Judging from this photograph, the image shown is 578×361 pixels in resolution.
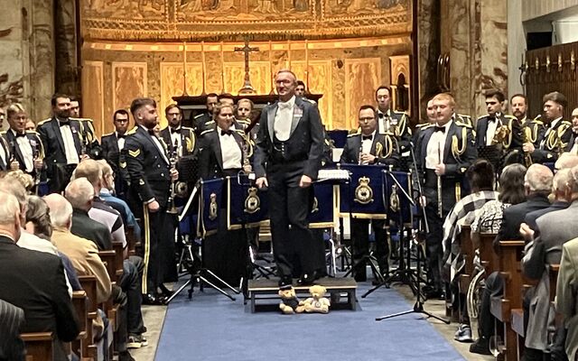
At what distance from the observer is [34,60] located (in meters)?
15.7

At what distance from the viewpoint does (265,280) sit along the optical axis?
1095 centimetres

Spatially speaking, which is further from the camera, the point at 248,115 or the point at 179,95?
the point at 179,95

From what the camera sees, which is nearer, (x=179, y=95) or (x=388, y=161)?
(x=388, y=161)

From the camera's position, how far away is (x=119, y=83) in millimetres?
19781

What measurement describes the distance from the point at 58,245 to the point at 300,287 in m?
4.05

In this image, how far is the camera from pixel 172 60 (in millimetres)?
20438

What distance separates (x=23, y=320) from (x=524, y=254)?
11.3ft

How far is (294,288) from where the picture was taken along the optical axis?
34.6 ft

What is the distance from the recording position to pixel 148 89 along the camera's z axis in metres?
20.3

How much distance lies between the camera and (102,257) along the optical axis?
761cm

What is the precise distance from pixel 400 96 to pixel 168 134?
272 inches

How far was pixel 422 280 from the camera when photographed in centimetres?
1097

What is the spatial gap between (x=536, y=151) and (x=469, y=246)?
3.08m

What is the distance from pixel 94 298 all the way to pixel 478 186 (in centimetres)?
356

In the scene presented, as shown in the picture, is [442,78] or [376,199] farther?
[442,78]

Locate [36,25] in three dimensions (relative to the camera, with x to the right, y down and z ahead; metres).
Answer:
(-3.49, -2.14, 16.23)

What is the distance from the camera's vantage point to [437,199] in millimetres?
11102

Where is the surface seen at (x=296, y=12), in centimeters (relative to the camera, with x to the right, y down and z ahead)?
(14, -299, 2083)

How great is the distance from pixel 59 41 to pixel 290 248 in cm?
754

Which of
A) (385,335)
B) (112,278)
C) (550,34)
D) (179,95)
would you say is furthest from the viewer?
(179,95)

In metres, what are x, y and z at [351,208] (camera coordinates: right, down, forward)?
(0.65, 0.30, 12.19)

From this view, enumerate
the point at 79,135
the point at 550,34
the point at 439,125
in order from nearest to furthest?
the point at 439,125, the point at 79,135, the point at 550,34
